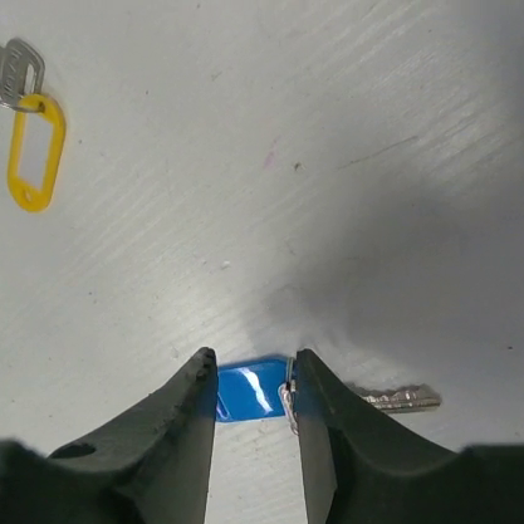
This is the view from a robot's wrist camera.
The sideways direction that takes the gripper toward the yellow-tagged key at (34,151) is left.
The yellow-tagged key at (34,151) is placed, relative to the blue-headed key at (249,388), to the left in this shot.
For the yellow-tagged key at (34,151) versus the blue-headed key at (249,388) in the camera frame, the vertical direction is up.
